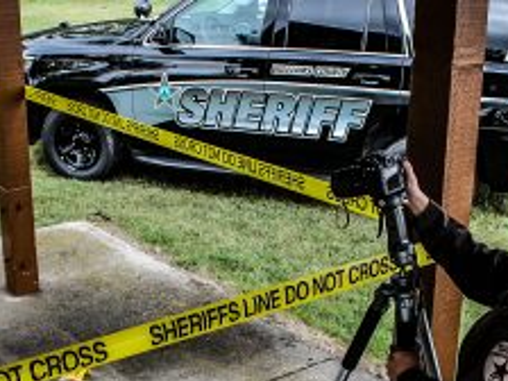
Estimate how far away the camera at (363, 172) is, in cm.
270.5
